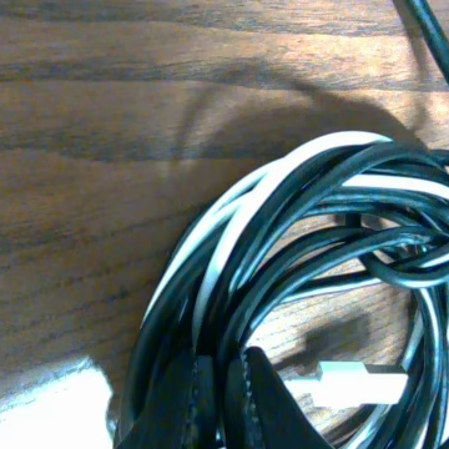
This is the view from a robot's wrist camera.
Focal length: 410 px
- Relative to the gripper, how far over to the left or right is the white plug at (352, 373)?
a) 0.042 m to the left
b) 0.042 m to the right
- b
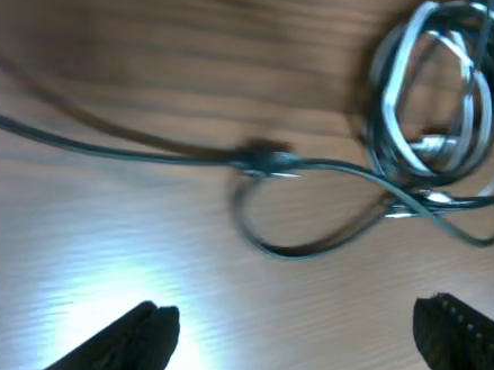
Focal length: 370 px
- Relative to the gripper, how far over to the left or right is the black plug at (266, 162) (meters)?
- 0.013 m to the left.
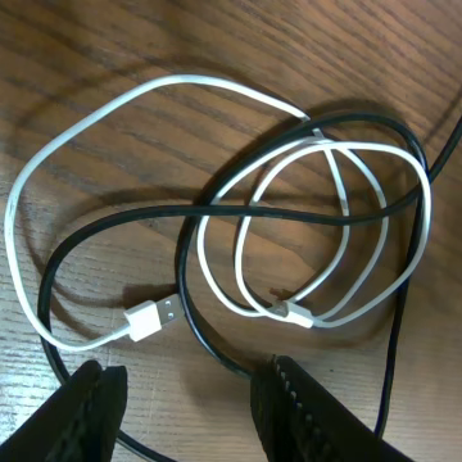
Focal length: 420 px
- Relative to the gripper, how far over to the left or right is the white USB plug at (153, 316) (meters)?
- 0.012 m to the left.
